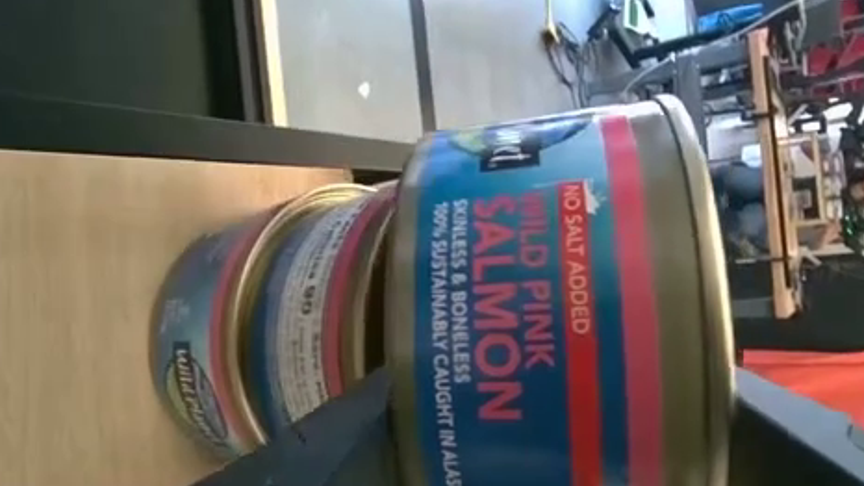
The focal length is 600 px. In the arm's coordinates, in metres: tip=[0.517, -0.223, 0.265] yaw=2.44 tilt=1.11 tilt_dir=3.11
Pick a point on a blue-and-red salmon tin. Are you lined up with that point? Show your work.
Blue-and-red salmon tin: at (546, 345)
Spot straight below the gripper: (183, 386)
Gap right in the picture ≈ -0.028 m (measured in the arm's xy plane; from this camera angle, the point appears right of the landing spot)
Gap up in the picture ≈ 0.002 m
Picture right, in the arm's axes = (cos(yaw), sin(yaw)) = (cos(2.44), sin(2.44)) = (-0.764, 0.645)
Picture up, in the arm's axes = (-sin(yaw), cos(yaw)) = (-0.645, -0.764)
Move = gap right × picture right + gap up × picture up = -0.028 × (-0.764, 0.645) + 0.002 × (-0.645, -0.764) = (0.020, -0.020) m
Goal = tip + move = (0.517, -0.223) + (0.020, -0.020) = (0.537, -0.243) m
Distance to move = √(0.020² + (-0.020)²) = 0.028 m
Lined up (within 0.02 m)? 0.028 ≥ 0.02, so no
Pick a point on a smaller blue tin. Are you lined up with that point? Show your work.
Smaller blue tin: at (251, 338)
Spot straight below the gripper: (183, 386)
Gap right in the picture ≈ -0.015 m (measured in the arm's xy plane; from this camera angle, the point appears right of the landing spot)
Gap up in the picture ≈ 0.010 m
Picture right, in the arm's axes = (cos(yaw), sin(yaw)) = (cos(2.44), sin(2.44)) = (-0.764, 0.645)
Picture up, in the arm's axes = (-sin(yaw), cos(yaw)) = (-0.645, -0.764)
Move = gap right × picture right + gap up × picture up = -0.015 × (-0.764, 0.645) + 0.010 × (-0.645, -0.764) = (0.005, -0.017) m
Goal = tip + move = (0.517, -0.223) + (0.005, -0.017) = (0.522, -0.240) m
Distance to move = √(0.005² + (-0.017)²) = 0.018 m
Lined up (within 0.02 m)? 0.018 < 0.02, so yes
